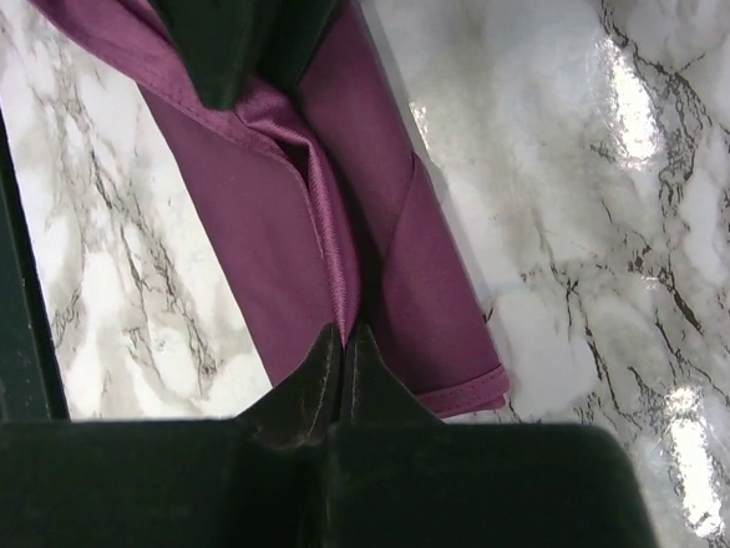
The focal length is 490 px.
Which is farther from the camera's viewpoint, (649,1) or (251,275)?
(251,275)

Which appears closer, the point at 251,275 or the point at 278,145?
the point at 278,145

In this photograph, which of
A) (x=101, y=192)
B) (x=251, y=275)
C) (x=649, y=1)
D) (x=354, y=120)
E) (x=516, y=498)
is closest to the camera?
(x=516, y=498)

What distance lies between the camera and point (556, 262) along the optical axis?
153mm

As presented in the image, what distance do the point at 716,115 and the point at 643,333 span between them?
0.208 ft

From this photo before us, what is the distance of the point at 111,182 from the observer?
236mm

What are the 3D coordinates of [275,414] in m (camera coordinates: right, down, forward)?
(-0.015, 0.024, 0.082)

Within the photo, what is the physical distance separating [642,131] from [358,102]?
0.089m

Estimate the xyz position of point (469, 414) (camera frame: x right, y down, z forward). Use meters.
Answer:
(0.036, 0.049, 0.170)

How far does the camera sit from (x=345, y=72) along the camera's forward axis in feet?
0.552

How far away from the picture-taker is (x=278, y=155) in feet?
0.585

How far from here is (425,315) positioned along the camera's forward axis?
0.163m

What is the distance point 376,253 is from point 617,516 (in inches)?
5.53

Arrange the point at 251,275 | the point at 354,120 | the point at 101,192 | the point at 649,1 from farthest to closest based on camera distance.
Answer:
the point at 101,192 > the point at 251,275 > the point at 354,120 > the point at 649,1

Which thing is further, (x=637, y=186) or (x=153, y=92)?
(x=153, y=92)

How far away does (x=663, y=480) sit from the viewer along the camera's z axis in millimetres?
147

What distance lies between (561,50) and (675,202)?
0.182 ft

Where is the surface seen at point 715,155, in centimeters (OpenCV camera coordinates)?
(9.6, -3.2, 13.1)

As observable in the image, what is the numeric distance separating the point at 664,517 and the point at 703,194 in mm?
98

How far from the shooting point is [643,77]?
13.6cm

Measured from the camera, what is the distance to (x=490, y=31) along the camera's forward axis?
152mm

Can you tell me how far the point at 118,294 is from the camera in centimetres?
24.4

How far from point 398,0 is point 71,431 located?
16.9cm
